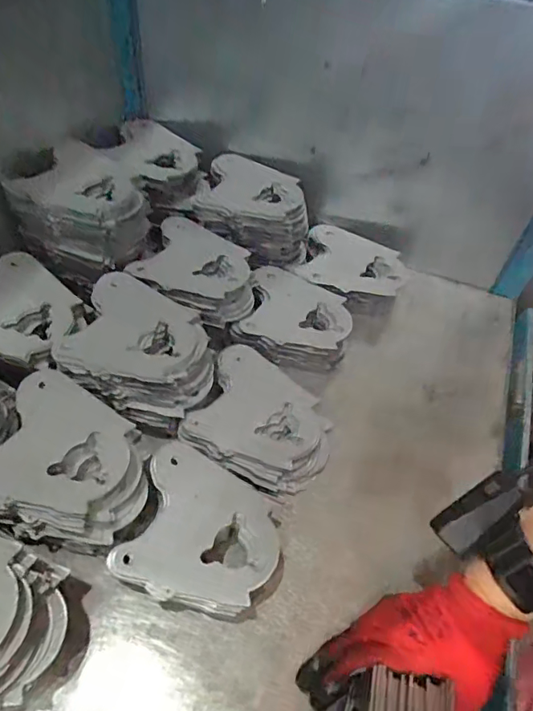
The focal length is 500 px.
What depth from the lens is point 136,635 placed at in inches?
17.54

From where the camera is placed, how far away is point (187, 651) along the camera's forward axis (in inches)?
17.29

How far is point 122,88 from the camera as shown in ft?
2.395

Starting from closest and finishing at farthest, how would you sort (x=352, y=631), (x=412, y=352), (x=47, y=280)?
(x=352, y=631) → (x=47, y=280) → (x=412, y=352)

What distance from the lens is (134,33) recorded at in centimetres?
69.7

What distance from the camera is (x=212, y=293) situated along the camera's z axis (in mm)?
604

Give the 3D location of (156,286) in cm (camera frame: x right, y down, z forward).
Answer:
(-13.2, -8.2, 59.7)

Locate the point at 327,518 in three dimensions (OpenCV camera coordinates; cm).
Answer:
(6.5, 17.2, 52.6)

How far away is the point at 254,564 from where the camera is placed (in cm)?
44.5

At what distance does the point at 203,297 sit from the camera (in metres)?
0.602

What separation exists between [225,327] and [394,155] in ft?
1.095

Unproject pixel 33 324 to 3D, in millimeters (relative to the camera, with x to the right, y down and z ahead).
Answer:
(-259, -34, 552)

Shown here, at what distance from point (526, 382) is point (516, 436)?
0.085 m

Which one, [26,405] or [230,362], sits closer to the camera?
[26,405]

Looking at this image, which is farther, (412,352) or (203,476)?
(412,352)

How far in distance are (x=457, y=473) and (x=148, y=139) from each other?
2.115 ft

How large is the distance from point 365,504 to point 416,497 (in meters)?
0.058

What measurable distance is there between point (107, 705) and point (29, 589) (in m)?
0.128

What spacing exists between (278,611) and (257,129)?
2.298 ft

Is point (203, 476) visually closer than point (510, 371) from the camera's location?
Yes

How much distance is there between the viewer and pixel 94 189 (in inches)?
23.66

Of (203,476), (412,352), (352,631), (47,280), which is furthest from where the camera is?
(412,352)

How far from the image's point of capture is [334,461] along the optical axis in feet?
1.843
